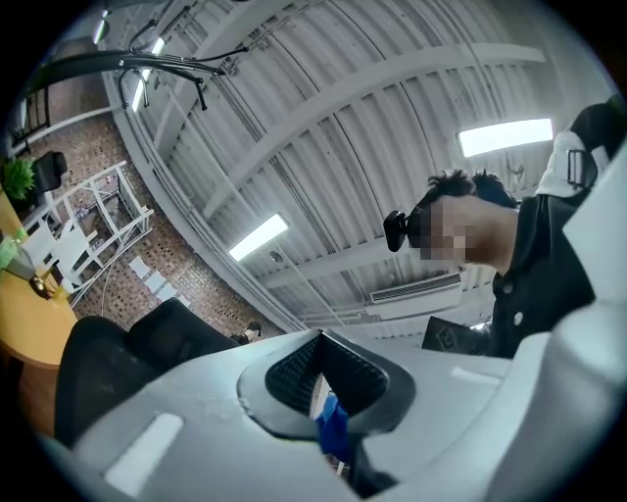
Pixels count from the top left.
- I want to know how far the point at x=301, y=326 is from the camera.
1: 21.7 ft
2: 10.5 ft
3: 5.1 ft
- 2
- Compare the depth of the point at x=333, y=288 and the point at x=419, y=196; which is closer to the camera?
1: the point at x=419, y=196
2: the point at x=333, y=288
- 1
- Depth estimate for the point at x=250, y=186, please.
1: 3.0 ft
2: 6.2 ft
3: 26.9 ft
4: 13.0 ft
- 2
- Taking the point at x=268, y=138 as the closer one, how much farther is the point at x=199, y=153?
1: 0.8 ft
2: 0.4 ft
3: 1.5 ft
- 3
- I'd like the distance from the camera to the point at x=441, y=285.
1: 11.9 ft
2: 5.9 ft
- 2
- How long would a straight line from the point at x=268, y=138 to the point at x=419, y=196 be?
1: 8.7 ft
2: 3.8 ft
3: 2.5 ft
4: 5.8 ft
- 4
